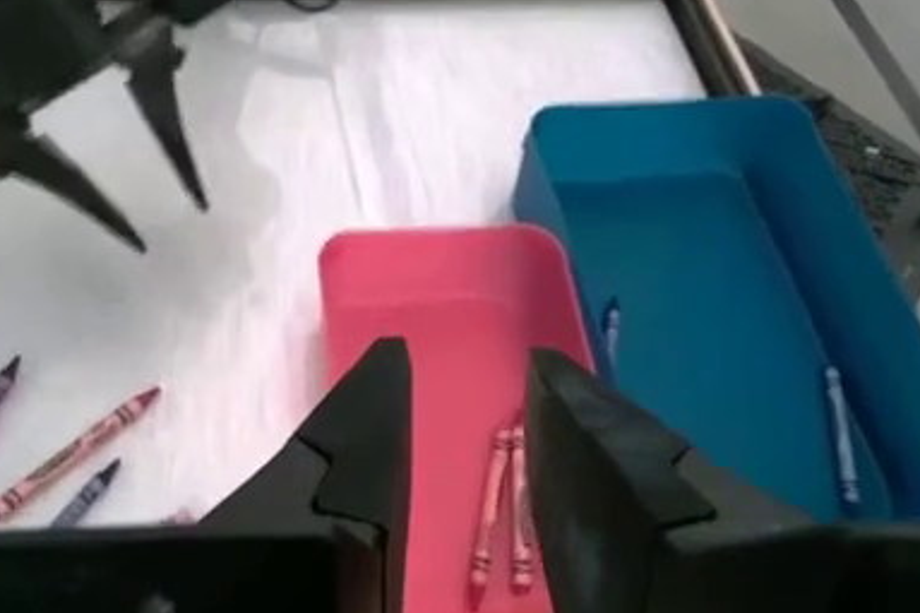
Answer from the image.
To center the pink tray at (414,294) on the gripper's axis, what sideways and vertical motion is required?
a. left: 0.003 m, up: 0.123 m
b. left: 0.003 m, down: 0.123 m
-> b. left: 0.003 m, down: 0.123 m
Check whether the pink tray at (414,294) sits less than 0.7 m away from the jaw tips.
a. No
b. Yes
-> b. Yes
